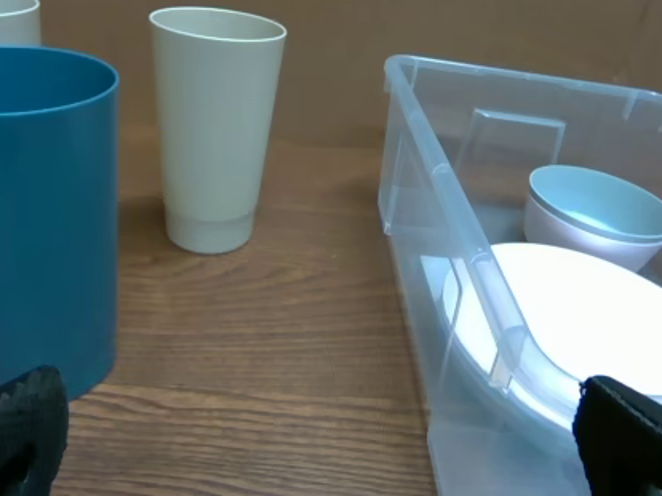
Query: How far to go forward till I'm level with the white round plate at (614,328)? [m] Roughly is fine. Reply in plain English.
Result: The remaining forward travel before the fingers are even with the white round plate at (614,328) is 0.21 m.
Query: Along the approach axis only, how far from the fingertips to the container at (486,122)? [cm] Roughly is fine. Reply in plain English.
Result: The axial distance from the jaws to the container at (486,122) is 41 cm.
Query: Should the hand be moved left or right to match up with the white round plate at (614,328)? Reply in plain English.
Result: The side of the gripper that the white round plate at (614,328) is on is the right.
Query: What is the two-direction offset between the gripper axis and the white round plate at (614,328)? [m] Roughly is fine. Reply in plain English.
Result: The alignment correction needed for the white round plate at (614,328) in the tool frame is 0.20 m to the right and 0.15 m down.
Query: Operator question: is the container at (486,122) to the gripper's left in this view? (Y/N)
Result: N
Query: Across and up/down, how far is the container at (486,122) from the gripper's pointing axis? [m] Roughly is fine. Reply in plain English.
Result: In the gripper frame, pointing the fingers straight at the container at (486,122) calls for a shift of 0.15 m to the right and 0.07 m down.
